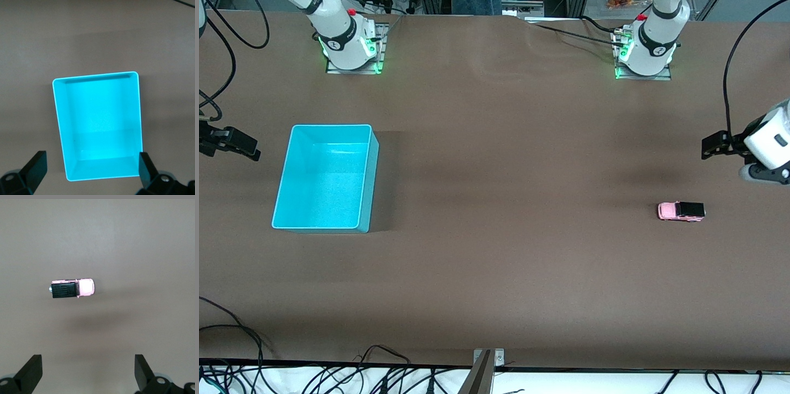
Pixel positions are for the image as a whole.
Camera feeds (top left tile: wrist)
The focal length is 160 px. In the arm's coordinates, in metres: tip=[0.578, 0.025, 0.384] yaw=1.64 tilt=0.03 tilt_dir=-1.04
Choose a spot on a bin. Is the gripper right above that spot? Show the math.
Bin: pixel (99, 126)
Going straight down, the gripper lands at: (103, 101)
Error right in the image ≈ -0.015 m
Error up in the image ≈ -0.086 m
Image right, in the arm's axes = (cos(yaw), sin(yaw)) = (cos(1.64), sin(1.64)) = (-0.069, 0.998)
Image up, in the arm's axes = (-sin(yaw), cos(yaw)) = (-0.998, -0.069)
Move = error right × image right + error up × image up = -0.015 × (-0.069, 0.998) + (-0.086) × (-0.998, -0.069) = (0.087, -0.009) m
Goal = tip + move = (0.578, 0.025) + (0.087, -0.009) = (0.665, 0.016) m
Length of the move = √(0.087² + (-0.009)²) = 0.087 m
Lined up (within 0.02 m)? 0.087 ≥ 0.02, so no
